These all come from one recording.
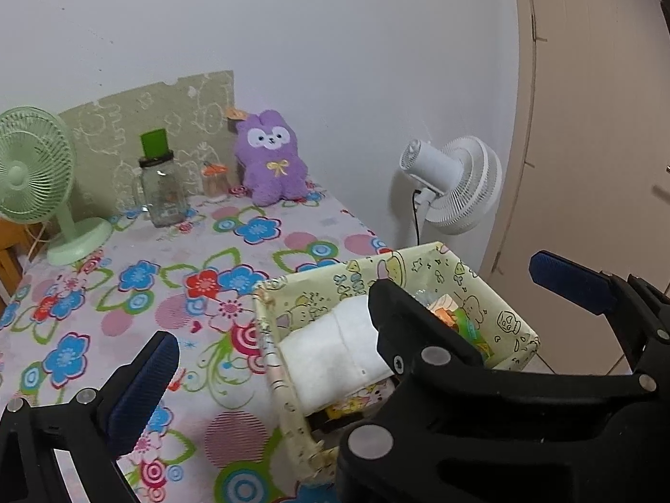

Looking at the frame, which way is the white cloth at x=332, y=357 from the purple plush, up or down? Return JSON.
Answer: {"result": "down"}
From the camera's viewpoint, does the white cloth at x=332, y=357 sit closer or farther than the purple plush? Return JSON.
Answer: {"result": "closer"}
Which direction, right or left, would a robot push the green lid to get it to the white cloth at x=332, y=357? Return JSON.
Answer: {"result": "right"}
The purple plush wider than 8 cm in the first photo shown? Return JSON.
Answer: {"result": true}
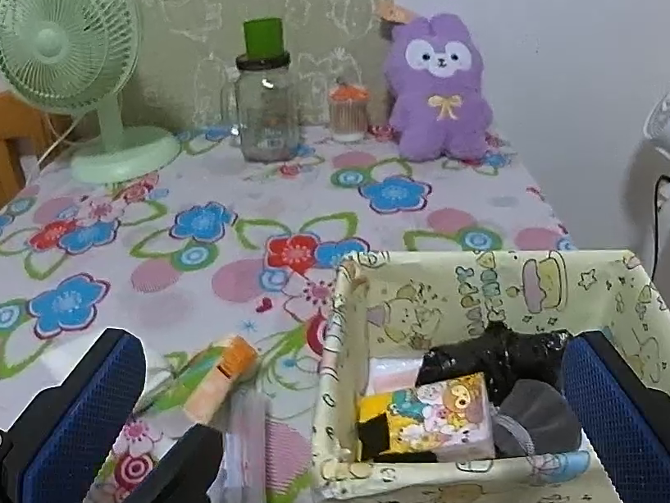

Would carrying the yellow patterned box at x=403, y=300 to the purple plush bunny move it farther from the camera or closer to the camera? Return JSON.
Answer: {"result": "farther"}
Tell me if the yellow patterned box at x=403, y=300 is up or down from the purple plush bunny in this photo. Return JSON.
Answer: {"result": "down"}
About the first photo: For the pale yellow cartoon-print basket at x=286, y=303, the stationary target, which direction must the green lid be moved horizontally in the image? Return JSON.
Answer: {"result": "right"}
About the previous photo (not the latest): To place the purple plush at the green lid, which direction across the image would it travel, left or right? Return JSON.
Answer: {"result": "left"}
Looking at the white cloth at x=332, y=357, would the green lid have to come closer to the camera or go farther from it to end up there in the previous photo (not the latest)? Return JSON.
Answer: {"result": "closer"}
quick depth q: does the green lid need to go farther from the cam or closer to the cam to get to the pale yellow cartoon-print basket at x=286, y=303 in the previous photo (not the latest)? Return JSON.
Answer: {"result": "closer"}
